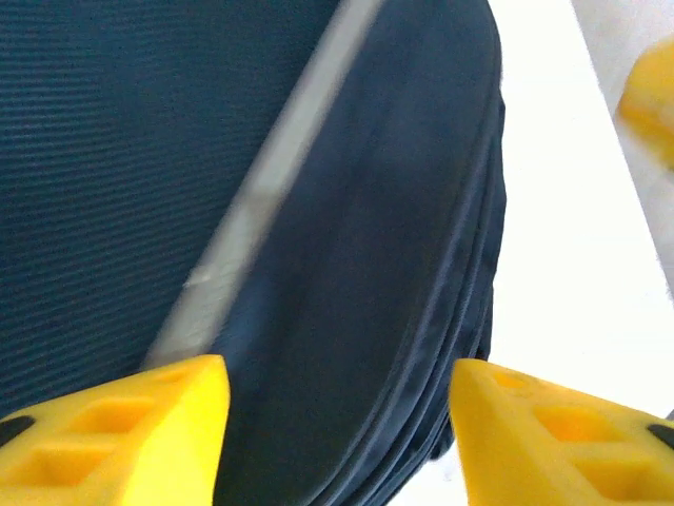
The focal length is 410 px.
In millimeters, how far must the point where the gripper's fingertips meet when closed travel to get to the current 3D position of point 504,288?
264

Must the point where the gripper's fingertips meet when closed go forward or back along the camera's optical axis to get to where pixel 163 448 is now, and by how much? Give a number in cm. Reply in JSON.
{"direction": "back", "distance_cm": 3.2}

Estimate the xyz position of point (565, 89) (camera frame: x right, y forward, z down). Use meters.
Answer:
(0.233, 0.415, -0.165)

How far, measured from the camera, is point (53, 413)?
0.07m

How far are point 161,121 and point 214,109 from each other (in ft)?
0.05

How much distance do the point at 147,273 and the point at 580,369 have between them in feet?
1.21

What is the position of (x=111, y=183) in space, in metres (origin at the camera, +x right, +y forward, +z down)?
(-0.059, 0.107, -0.018)

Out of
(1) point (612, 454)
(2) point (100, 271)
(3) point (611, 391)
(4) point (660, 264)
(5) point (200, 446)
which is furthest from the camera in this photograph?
(4) point (660, 264)

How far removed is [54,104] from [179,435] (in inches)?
3.50

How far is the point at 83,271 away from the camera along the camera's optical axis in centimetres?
10.0

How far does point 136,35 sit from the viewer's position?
0.12 meters

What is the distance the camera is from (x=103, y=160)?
107mm

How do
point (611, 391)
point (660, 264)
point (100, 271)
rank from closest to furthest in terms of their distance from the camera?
point (100, 271), point (611, 391), point (660, 264)

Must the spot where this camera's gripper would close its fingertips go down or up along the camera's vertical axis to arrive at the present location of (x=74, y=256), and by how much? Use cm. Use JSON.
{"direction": "up", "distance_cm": 2.8}

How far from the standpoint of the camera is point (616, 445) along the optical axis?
2.32 inches

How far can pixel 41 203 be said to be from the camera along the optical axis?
9.9 cm

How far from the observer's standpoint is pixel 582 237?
0.39m

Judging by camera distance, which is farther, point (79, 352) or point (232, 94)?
point (232, 94)

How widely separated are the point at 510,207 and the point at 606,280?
13.9cm

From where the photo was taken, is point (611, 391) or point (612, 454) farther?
point (611, 391)

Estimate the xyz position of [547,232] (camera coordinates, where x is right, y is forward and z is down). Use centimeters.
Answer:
(18.6, 36.1, -1.6)

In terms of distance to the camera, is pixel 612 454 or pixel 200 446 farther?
pixel 200 446

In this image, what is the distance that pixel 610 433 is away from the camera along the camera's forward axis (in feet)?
0.21

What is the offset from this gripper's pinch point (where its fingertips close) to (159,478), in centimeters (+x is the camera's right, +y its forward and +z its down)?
(-2.8, -3.3, 0.5)

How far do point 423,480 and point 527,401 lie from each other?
0.22 metres

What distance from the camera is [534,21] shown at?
0.41 metres

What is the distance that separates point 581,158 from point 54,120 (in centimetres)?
44.4
